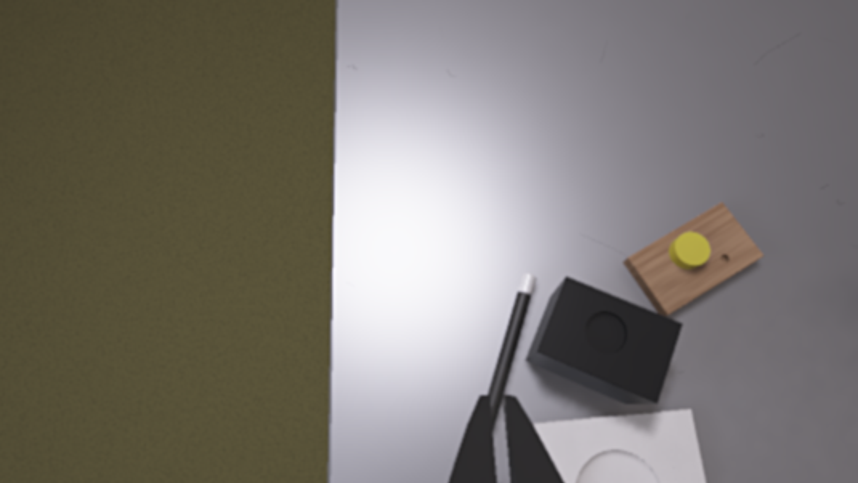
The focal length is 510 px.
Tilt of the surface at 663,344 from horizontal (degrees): 0 degrees
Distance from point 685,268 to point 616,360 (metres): 0.090 meters
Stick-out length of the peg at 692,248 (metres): 0.010 meters
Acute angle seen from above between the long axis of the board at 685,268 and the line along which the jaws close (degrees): 31 degrees
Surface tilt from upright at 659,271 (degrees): 90 degrees
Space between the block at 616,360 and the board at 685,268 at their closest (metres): 0.015 meters
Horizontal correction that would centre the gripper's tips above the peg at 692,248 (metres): 0.152 meters
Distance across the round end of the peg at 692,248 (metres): 0.020 meters
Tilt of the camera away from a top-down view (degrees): 18 degrees
